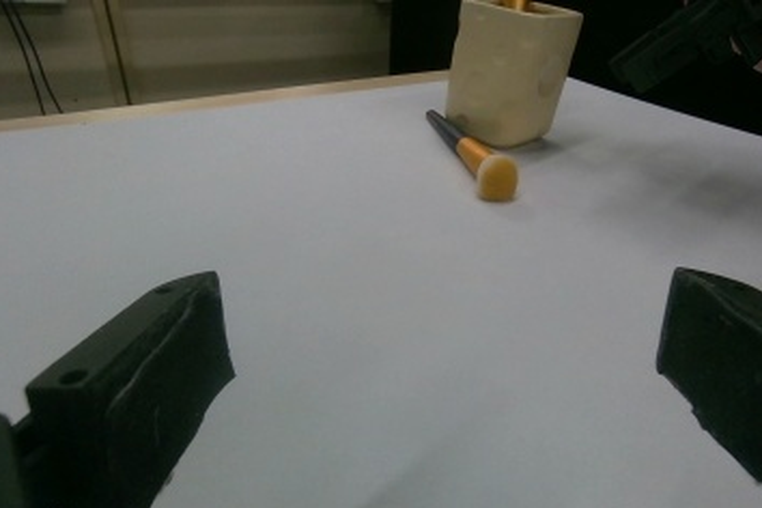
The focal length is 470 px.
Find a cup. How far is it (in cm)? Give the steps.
Position in the image: (511, 72)
Edges: (453, 63), (563, 82)
Size in the image = sqrt((563 - 453)^2 + (82 - 63)^2) = 112 px
Physical size ≈ 9.5 cm
Depth = focal length * physical size / size in the image = 470 * 9.5 / 112 = 39.9 cm
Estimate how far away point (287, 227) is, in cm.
27.7
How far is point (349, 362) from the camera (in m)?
0.196
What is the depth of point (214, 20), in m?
1.382
